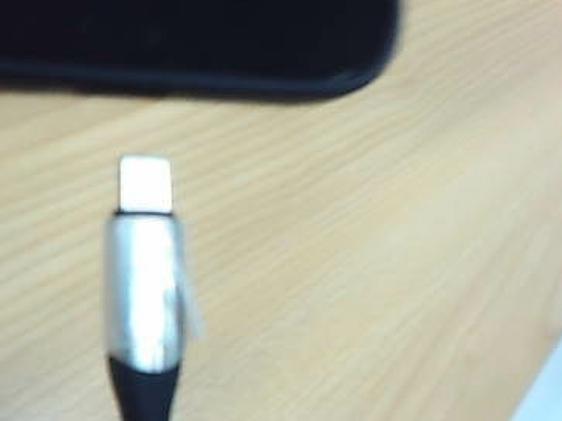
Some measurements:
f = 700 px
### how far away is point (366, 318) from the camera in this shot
0.239 m

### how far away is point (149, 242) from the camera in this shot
0.084 m

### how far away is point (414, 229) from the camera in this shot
0.277 m

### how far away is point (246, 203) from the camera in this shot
0.218 m

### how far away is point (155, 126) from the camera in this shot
0.204 m

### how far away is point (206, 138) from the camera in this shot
0.216 m

